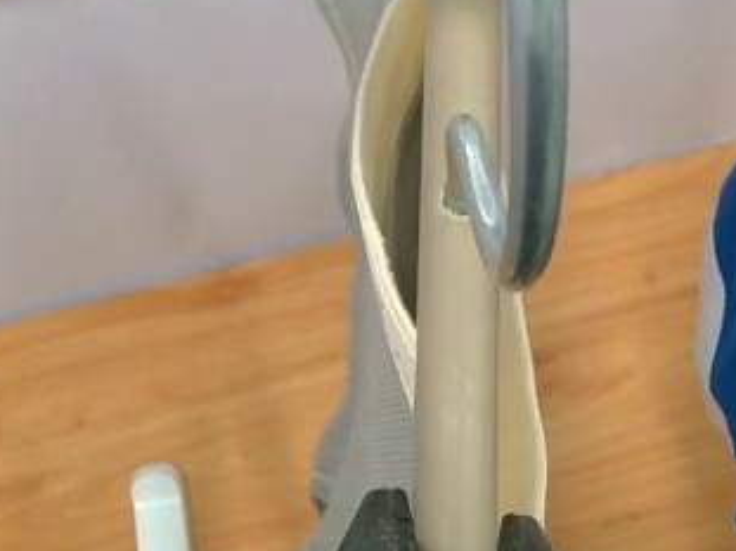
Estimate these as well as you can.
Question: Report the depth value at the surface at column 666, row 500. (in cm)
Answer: about 61.5 centimeters

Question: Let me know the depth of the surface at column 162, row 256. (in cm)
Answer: about 72.7 centimeters

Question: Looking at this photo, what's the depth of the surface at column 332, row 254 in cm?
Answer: about 74.4 centimeters

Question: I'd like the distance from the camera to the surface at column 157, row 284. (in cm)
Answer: about 74.4 centimeters

